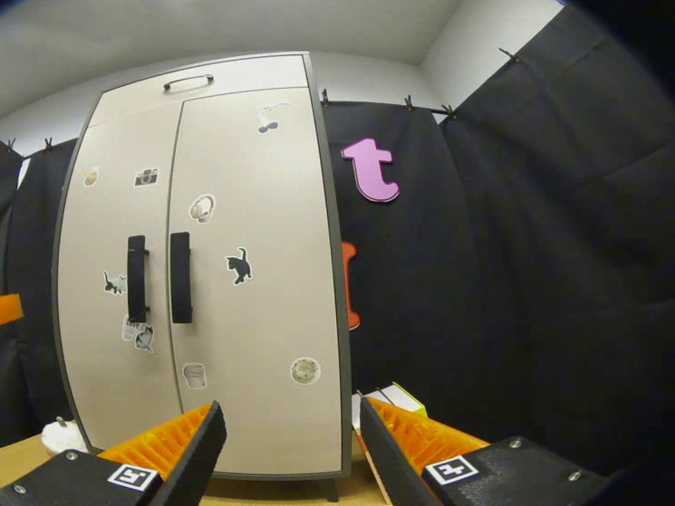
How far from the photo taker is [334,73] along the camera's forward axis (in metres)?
1.571

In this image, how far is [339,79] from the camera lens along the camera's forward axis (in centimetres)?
156.2

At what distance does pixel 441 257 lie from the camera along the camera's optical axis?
924 mm

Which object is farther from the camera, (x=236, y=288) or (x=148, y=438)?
(x=236, y=288)

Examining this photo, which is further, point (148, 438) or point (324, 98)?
point (324, 98)

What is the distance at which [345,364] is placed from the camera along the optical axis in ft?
1.275

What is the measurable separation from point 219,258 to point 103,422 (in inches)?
16.27

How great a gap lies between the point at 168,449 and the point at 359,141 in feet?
3.570

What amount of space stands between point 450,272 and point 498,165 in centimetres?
45.2

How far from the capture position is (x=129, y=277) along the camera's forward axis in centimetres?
32.6

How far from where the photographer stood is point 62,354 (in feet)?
0.974

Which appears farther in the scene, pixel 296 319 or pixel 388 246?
pixel 388 246

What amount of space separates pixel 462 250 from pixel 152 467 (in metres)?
1.002

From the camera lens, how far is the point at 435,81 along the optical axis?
1651 mm

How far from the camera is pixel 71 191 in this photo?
36.6cm

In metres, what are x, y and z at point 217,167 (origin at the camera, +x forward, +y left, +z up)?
(0.420, 0.187, 0.161)

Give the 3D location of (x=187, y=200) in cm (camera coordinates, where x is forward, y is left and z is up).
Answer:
(40.1, 23.1, 9.7)

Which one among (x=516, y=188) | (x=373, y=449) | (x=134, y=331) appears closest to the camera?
(x=373, y=449)

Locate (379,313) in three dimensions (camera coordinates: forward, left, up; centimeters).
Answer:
(88.0, -13.4, -21.2)

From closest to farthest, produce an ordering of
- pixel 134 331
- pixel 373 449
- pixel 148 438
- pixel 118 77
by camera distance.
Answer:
pixel 148 438 < pixel 373 449 < pixel 134 331 < pixel 118 77

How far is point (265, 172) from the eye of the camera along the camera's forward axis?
42.8cm

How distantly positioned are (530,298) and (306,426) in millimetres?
729

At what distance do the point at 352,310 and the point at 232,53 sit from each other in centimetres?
203.0
